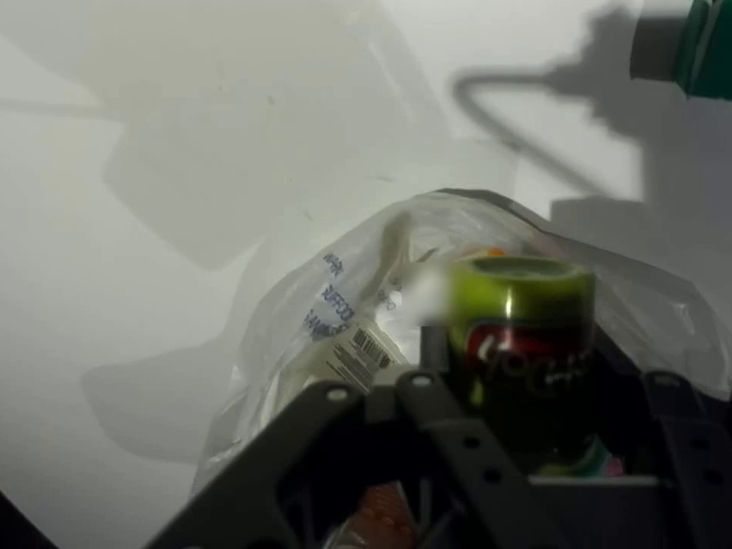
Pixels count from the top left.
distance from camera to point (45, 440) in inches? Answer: 20.3 inches.
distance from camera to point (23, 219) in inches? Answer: 15.0 inches.
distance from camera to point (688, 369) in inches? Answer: 10.1 inches.
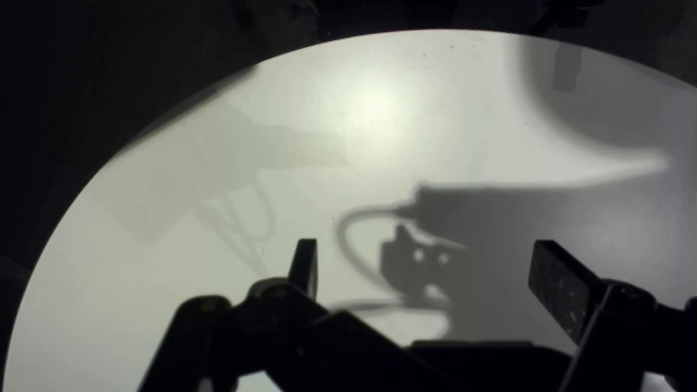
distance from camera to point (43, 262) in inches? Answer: 17.9 inches.
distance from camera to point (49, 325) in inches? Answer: 18.2 inches.
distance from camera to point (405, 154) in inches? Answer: 14.9 inches.
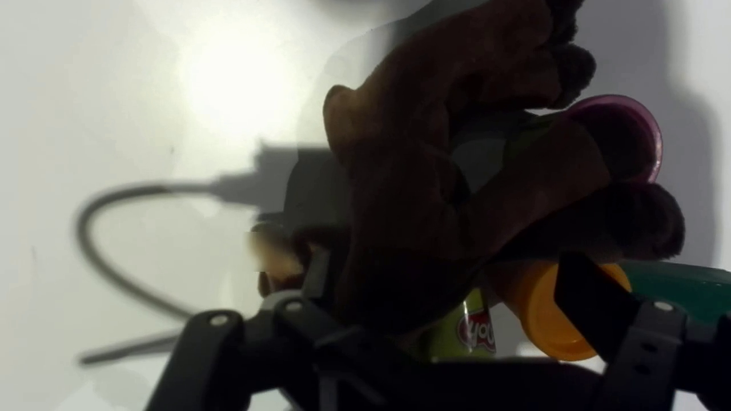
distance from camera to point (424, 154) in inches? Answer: 6.2 inches.
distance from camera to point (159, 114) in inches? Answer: 7.7 inches.
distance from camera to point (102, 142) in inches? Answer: 7.6 inches.
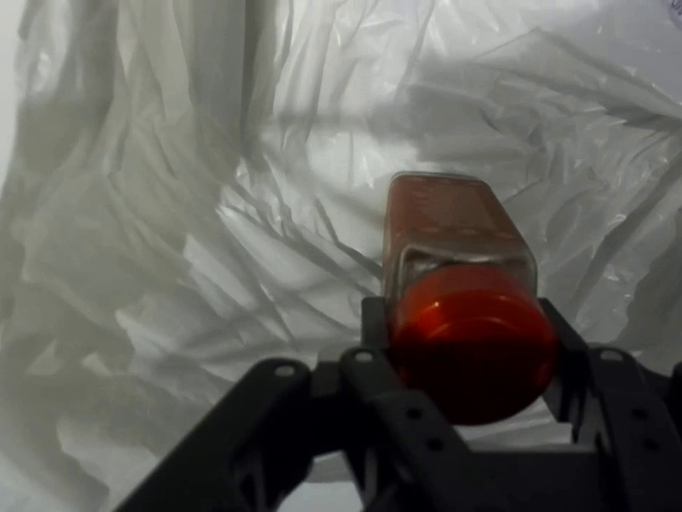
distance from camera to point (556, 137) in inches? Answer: 8.0 inches.
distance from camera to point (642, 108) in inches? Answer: 7.5 inches.
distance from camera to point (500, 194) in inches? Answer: 8.6 inches.
